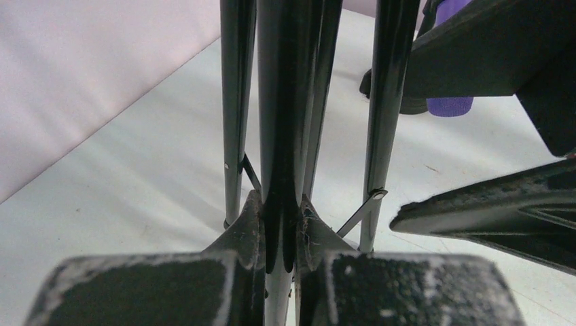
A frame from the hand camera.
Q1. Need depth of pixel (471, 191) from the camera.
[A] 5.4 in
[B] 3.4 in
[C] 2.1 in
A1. B

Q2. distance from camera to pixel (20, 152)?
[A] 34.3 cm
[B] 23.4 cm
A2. A

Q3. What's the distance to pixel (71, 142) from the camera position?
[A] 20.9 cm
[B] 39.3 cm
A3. B

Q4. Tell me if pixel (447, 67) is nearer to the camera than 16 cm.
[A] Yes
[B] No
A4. A

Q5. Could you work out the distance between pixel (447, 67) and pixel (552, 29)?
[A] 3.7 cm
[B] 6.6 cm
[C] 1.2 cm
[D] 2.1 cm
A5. A

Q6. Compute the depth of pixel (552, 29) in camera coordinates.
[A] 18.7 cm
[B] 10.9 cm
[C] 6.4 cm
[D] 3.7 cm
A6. B

